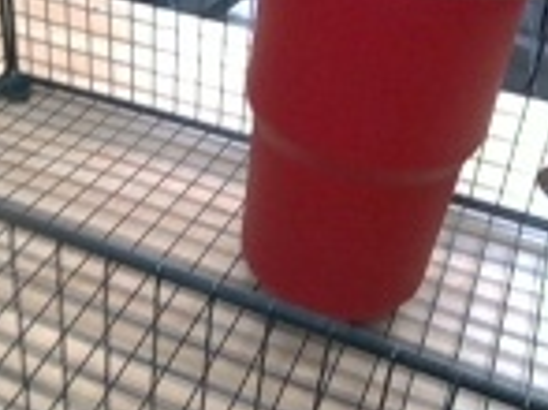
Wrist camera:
> Out of point (20, 124) and point (16, 199), which is closer in?
point (16, 199)
> Which is at a greater distance from the camera, point (35, 13) or point (80, 382)?
point (35, 13)
> Kindly provide the distance between point (367, 13) and point (80, 382). Report lengths in cm.
roughly 15.5cm
> How far off is point (400, 65) from point (35, 13) in cm?
roughly 36.3cm
> Find the depth of point (367, 13). Report lengths in cm.
roughly 22.3cm
> Checking: how far is point (326, 1) from my camera right now in cm?
roughly 22.7cm
> Report the depth value at point (400, 65). Report lengths in cm.
roughly 23.1cm
